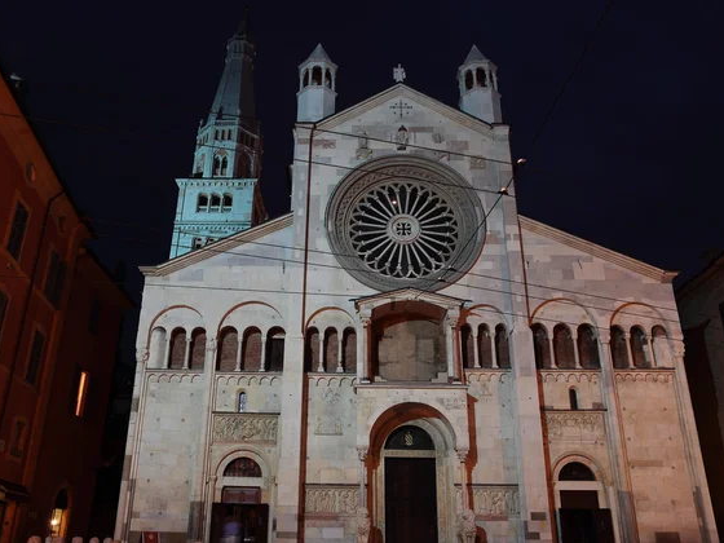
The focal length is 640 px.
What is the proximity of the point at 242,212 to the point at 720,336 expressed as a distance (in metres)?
37.5

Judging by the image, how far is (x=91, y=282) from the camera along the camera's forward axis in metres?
22.3

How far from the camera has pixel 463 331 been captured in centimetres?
2016

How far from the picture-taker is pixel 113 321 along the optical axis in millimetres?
24735

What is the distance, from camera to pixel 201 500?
58.3 feet

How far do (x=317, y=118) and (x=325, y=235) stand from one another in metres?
5.06

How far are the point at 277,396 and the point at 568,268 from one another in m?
10.1

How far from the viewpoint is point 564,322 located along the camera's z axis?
66.3 feet

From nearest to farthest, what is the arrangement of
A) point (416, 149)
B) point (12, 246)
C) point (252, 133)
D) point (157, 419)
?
point (12, 246) → point (157, 419) → point (416, 149) → point (252, 133)

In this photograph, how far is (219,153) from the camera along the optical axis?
182ft

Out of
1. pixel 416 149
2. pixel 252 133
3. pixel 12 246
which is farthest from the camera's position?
pixel 252 133

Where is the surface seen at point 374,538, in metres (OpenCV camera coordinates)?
(0.34, 7.34, 17.72)

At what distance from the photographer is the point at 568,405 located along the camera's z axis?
1931 centimetres

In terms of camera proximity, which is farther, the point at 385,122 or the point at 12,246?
the point at 385,122

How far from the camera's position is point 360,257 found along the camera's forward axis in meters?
21.1

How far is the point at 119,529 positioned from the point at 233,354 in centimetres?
567

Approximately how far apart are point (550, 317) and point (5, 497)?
15.9 meters

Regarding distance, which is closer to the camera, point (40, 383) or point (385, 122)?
point (40, 383)

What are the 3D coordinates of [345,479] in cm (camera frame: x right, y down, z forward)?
(-45, 585, 1816)

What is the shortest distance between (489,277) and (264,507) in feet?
31.9

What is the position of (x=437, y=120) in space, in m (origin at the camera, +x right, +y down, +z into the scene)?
(2.69, -5.35, 22.89)

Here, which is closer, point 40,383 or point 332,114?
point 40,383

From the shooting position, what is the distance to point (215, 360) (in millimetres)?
19453
